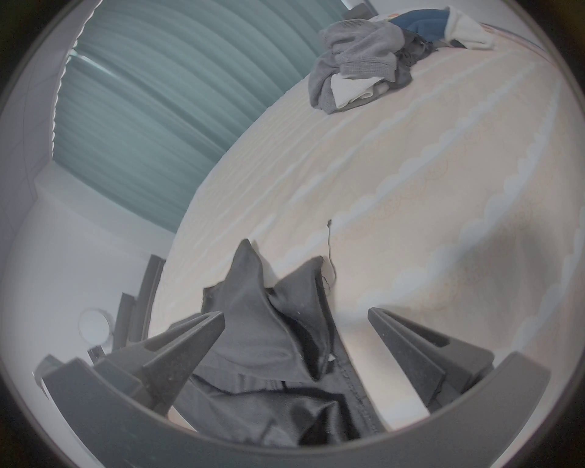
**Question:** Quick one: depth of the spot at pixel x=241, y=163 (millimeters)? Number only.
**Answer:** 527

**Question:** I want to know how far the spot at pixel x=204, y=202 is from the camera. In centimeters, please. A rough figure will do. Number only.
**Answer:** 73

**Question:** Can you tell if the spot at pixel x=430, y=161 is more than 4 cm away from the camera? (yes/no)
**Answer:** Yes

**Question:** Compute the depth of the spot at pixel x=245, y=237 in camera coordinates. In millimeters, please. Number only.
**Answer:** 259

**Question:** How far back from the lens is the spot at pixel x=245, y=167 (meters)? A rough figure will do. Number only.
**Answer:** 0.46

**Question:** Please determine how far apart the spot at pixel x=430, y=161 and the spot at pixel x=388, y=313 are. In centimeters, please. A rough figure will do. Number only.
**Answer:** 13

